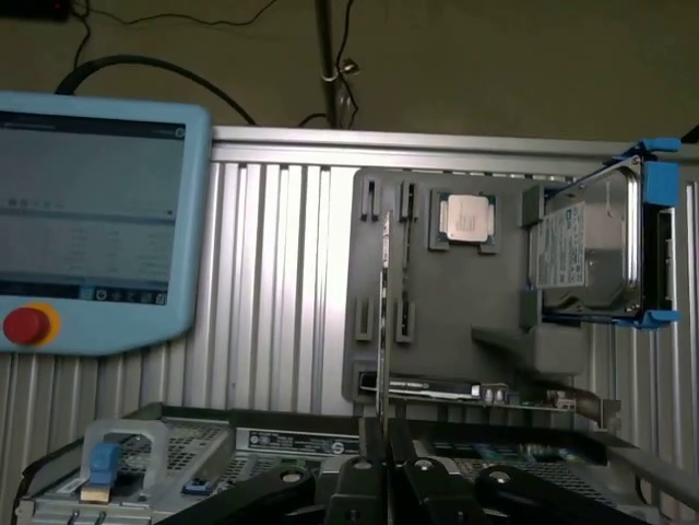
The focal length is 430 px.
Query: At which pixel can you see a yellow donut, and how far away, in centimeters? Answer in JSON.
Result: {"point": null, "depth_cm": null}
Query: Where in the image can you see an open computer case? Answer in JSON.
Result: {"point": [220, 413]}
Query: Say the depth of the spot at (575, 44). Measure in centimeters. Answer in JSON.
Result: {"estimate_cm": 134.5}
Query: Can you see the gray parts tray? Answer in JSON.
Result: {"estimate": true}
